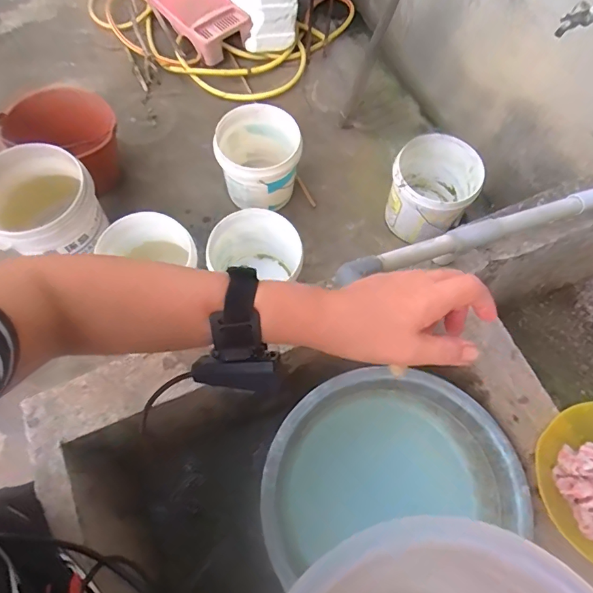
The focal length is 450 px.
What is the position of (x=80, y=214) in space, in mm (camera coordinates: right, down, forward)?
(-618, -234, 1276)

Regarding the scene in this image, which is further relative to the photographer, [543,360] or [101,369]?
[543,360]

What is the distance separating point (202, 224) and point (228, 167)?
306mm

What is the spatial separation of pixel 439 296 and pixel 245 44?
1.863 metres

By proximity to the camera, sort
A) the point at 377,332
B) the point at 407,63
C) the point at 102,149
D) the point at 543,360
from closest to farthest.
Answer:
1. the point at 377,332
2. the point at 543,360
3. the point at 102,149
4. the point at 407,63

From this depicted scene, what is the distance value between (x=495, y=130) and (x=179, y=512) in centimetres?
145.6

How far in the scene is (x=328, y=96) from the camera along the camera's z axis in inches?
72.32

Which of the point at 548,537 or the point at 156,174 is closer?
the point at 548,537

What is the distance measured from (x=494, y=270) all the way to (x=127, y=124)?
1561 mm

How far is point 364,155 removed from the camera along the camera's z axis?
173.0 cm

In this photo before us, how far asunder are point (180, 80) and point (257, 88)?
0.313 m

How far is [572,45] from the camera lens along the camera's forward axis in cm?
109.0

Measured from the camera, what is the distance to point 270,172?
138.3cm

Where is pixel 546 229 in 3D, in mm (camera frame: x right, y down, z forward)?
(393, -105, 701)

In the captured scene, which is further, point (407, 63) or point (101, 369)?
point (407, 63)

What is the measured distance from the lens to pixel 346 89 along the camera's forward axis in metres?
1.889

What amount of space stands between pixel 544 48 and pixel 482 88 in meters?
0.302

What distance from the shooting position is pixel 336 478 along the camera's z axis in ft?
2.438

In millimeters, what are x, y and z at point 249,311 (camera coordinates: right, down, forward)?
(-35, 11, 329)

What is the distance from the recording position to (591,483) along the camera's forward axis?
527 millimetres

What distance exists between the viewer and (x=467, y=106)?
1573 mm

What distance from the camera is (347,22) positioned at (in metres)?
2.027

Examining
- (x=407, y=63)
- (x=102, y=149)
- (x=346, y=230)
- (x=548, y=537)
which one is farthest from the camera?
(x=407, y=63)
